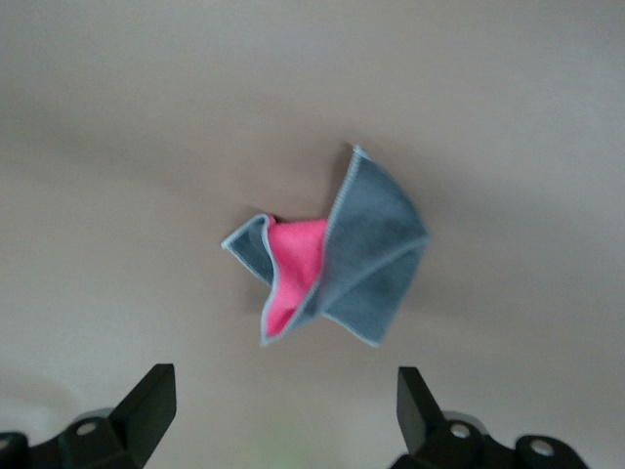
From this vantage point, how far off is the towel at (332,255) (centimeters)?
37.5
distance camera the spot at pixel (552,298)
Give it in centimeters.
40.5
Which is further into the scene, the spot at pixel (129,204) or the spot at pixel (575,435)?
spot at pixel (575,435)
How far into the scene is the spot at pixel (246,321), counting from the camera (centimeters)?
42.8
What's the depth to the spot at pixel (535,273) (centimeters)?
39.2
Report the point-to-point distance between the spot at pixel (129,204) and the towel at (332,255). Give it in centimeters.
20.6
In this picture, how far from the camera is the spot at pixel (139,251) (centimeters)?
39.2
